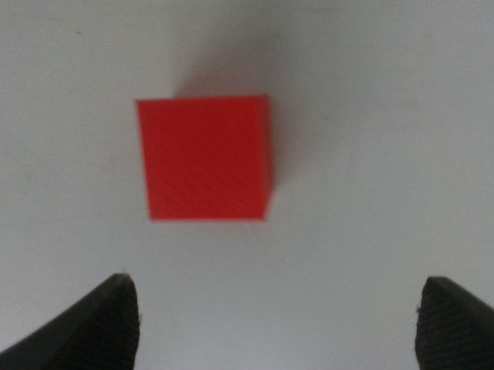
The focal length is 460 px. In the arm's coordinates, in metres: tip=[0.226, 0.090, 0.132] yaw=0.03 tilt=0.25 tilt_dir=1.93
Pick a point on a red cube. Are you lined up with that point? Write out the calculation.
Red cube: at (203, 157)
Spot straight below the gripper: (283, 223)
Error right in the picture ≈ -0.030 m
Error up in the picture ≈ 0.037 m
Picture right, in the arm's axes = (cos(yaw), sin(yaw)) = (cos(0.03), sin(0.03)) = (1.000, 0.030)
Picture up, in the arm's axes = (-sin(yaw), cos(yaw)) = (-0.030, 1.000)
Move = error right · picture right + error up · picture up = -0.030 · (1.000, 0.030) + 0.037 · (-0.030, 1.000) = (-0.031, 0.036) m
Goal = tip + move = (0.226, 0.090) + (-0.031, 0.036) = (0.195, 0.126) m
Distance to move = √((-0.031)² + 0.036²) = 0.048 m
Lined up (within 0.02 m)? 0.048 ≥ 0.02, so no
